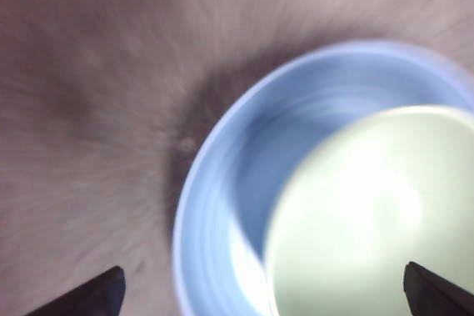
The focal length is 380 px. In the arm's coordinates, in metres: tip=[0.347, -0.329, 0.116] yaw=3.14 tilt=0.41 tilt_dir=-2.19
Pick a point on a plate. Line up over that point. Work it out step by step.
Plate: pixel (214, 233)
Spot straight below the gripper: (230, 234)
Gap right in the picture ≈ -0.009 m
Gap up in the picture ≈ 0.001 m
Picture right, in the arm's axes = (cos(yaw), sin(yaw)) = (cos(3.14), sin(3.14)) = (-1.000, 0.002)
Picture up, in the arm's axes = (-sin(yaw), cos(yaw)) = (-0.002, -1.000)
Move = gap right × picture right + gap up × picture up = -0.009 × (-1.000, 0.002) + 0.001 × (-0.002, -1.000) = (0.009, -0.001) m
Goal = tip + move = (0.347, -0.329) + (0.009, -0.001) = (0.356, -0.330) m
Length of the move = √(0.009² + (-0.001)²) = 0.009 m
Lined up already (within 0.02 m)? 0.009 < 0.02, so yes
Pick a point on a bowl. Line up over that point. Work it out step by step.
Bowl: pixel (385, 242)
Spot straight below the gripper: (230, 234)
Gap right in the picture ≈ 0.096 m
Gap up in the picture ≈ -0.010 m
Picture right, in the arm's axes = (cos(yaw), sin(yaw)) = (cos(3.14), sin(3.14)) = (-1.000, 0.002)
Picture up, in the arm's axes = (-sin(yaw), cos(yaw)) = (-0.002, -1.000)
Move = gap right × picture right + gap up × picture up = 0.096 × (-1.000, 0.002) + (-0.010) × (-0.002, -1.000) = (-0.096, 0.010) m
Goal = tip + move = (0.347, -0.329) + (-0.096, 0.010) = (0.251, -0.319) m
Length of the move = √((-0.096)² + 0.010²) = 0.097 m
Lined up already (within 0.02 m)? 0.097 ≥ 0.02, so no
